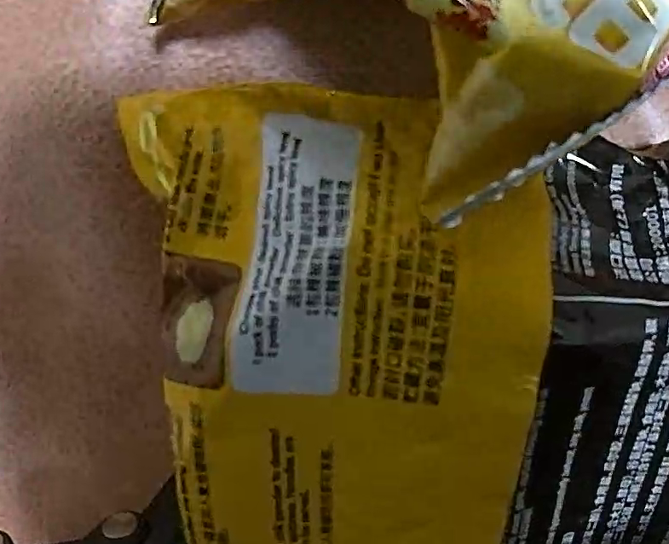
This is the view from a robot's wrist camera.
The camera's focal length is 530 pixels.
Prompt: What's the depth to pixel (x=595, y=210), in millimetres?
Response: The camera sees pixel (x=595, y=210) at a depth of 72 mm.

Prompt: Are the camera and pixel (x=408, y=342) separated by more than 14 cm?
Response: Nope.

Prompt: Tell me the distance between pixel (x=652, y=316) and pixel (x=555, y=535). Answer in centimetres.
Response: The 3D distance between pixel (x=652, y=316) and pixel (x=555, y=535) comes to 3.8 cm.

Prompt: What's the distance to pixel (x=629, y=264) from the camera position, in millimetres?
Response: Measured from the camera, pixel (x=629, y=264) is 68 mm away.

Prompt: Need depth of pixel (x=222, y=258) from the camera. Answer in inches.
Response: The camera sees pixel (x=222, y=258) at a depth of 2.6 in.

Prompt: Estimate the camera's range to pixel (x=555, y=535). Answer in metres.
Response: The distance between the lens and pixel (x=555, y=535) is 0.069 m.

